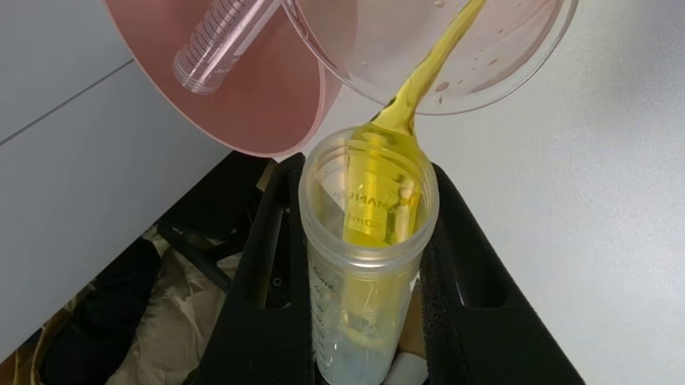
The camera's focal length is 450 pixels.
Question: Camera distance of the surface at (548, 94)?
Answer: The camera is 22.2cm from the surface at (548, 94).

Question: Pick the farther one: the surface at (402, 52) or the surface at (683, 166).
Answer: The surface at (402, 52) is farther.

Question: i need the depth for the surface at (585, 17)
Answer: About 19.1cm from the camera.

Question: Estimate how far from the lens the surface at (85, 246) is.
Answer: About 56.7cm.

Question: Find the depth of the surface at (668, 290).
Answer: It's roughly 26.1cm from the lens.

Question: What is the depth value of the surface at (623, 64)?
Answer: The camera is 19.4cm from the surface at (623, 64).

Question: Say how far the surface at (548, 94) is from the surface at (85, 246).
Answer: My estimate is 57.0cm.

